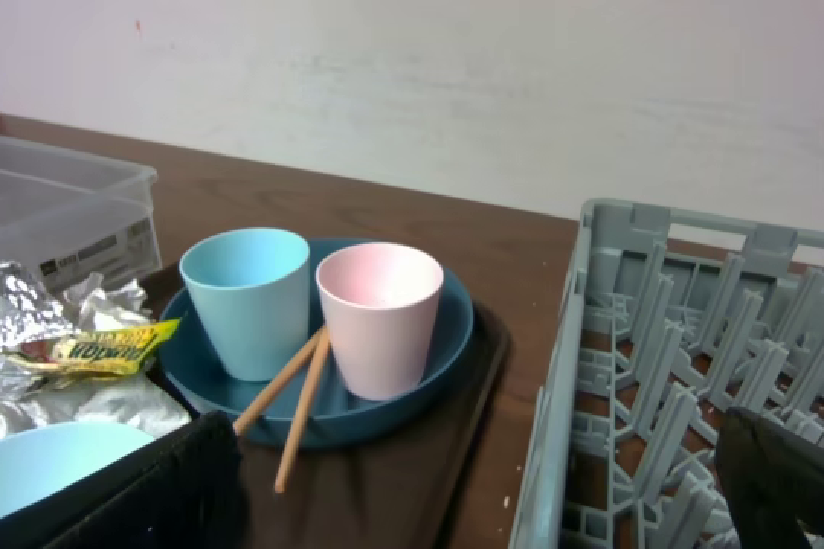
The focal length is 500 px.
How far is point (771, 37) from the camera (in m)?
0.460
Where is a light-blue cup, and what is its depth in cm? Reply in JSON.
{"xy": [244, 269], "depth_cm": 33.2}
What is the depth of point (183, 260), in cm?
29.5
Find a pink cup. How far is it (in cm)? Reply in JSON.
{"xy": [380, 279], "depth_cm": 32.8}
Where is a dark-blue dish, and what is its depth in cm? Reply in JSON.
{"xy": [350, 418], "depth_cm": 26.5}
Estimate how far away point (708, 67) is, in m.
0.487
